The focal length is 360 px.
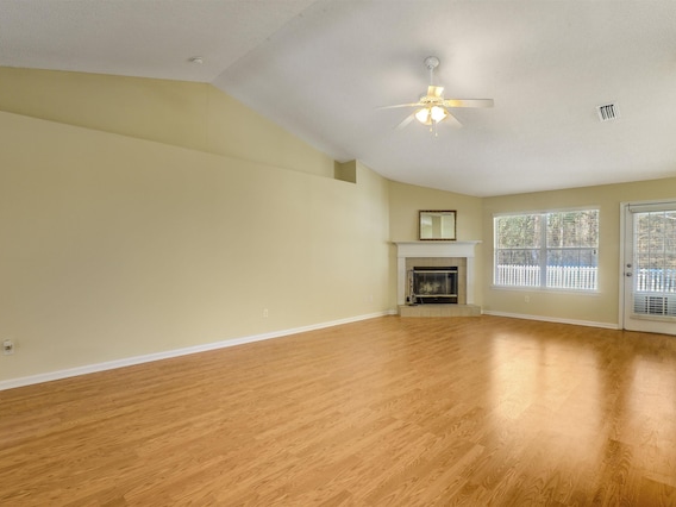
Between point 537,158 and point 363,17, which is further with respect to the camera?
point 537,158

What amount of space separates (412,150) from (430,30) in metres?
2.57

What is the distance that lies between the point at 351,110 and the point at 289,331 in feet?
10.9

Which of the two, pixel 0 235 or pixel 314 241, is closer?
pixel 0 235

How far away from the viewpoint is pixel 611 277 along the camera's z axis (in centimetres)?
600

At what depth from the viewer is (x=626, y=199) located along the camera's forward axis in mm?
5879

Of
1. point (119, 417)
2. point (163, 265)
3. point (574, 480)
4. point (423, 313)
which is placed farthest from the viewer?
point (423, 313)

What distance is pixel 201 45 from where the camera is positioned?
3668mm

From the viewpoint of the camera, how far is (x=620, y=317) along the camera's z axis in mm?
5897

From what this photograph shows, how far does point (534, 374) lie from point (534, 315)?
11.9ft

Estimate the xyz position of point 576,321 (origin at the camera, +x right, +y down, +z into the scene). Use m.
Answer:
(4.22, 1.21, 6.33)

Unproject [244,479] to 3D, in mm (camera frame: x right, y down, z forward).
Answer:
(-507, 1222, 1917)

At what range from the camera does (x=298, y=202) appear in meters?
5.62

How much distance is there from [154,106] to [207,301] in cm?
252

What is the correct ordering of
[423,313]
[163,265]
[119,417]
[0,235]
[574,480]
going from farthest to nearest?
[423,313]
[163,265]
[0,235]
[119,417]
[574,480]

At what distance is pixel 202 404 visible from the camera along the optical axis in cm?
288

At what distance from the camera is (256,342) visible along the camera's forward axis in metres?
4.96

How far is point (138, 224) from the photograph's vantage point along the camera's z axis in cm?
400

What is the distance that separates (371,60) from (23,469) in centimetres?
419

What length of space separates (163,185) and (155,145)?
456mm

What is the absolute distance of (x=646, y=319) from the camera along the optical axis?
18.6 feet

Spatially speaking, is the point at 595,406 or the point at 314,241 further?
the point at 314,241

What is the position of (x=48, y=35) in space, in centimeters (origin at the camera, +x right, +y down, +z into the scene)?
(-251, -189, 305)
